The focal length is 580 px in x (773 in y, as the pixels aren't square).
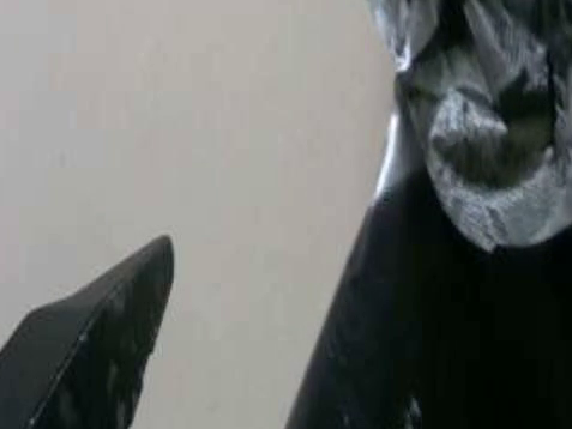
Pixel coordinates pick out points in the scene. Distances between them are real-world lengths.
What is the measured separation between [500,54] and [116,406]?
0.287 feet

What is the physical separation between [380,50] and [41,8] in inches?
10.07

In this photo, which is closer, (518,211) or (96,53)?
(518,211)

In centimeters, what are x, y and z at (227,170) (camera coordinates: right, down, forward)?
(-2.3, -1.3, 24.1)

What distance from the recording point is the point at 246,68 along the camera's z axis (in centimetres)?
22.8

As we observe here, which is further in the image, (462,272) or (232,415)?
(232,415)

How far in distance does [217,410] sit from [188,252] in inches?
2.08

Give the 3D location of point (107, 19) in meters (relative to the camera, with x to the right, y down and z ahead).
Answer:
(-0.088, -0.073, 0.301)

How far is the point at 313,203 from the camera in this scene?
0.209 meters

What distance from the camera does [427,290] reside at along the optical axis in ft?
0.412

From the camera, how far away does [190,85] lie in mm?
254

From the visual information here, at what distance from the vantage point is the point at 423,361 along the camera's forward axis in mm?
124

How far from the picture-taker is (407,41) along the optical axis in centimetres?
13.2

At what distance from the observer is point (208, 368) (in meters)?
0.262

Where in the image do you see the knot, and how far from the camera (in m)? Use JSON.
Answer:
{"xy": [486, 46], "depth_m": 0.115}

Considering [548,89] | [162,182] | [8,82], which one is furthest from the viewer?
[8,82]

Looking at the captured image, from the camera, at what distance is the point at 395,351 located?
126mm

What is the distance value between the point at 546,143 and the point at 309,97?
108 millimetres
